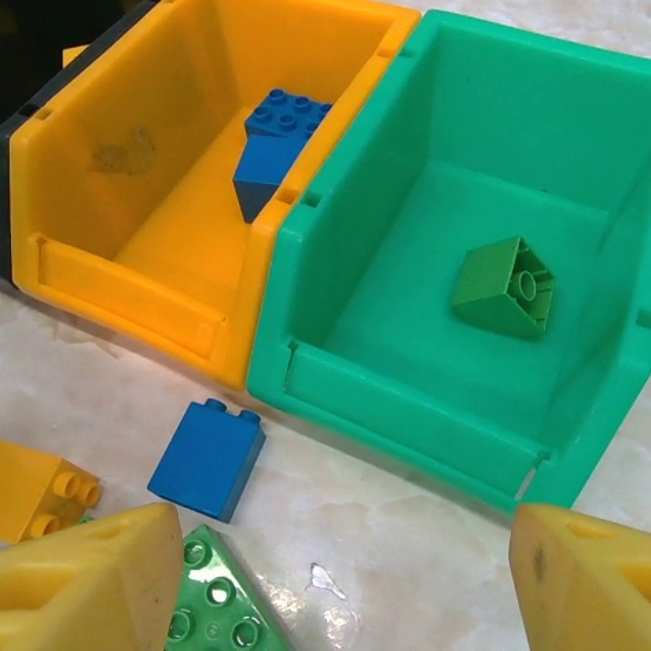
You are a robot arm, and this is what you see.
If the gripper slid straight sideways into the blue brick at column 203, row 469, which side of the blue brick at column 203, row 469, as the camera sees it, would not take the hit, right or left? left
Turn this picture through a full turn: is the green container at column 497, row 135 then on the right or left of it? right
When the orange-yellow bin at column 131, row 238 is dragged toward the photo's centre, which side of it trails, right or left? left
